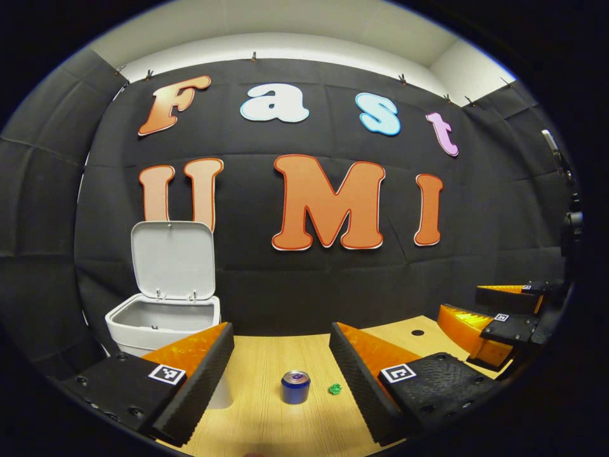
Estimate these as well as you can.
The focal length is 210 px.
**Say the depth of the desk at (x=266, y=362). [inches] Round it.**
21 inches

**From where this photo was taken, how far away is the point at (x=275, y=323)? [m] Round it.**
0.65 meters

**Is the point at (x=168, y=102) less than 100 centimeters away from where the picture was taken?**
yes

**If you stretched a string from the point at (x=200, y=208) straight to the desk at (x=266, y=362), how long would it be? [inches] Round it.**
24 inches

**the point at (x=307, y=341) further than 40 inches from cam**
no

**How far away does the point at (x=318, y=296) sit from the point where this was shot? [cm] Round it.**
66 centimeters

